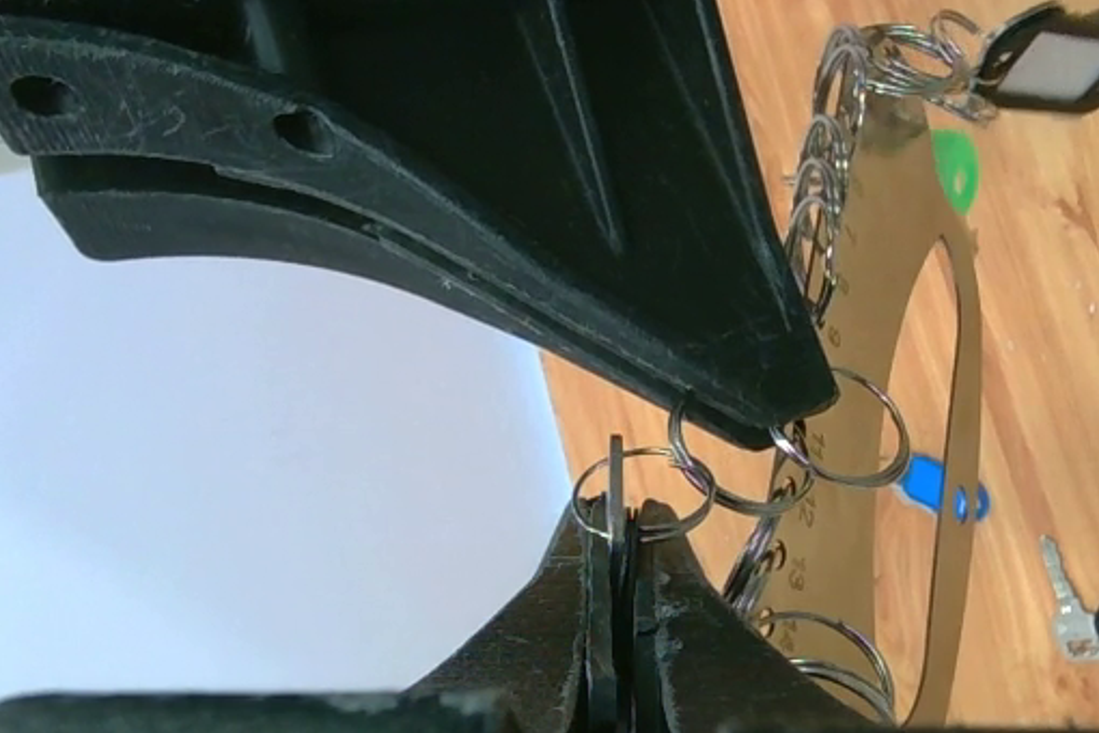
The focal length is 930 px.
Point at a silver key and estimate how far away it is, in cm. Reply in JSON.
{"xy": [1076, 630], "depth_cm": 38.1}
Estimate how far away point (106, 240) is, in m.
0.148
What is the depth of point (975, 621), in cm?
42.9
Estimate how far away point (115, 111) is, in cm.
12.0
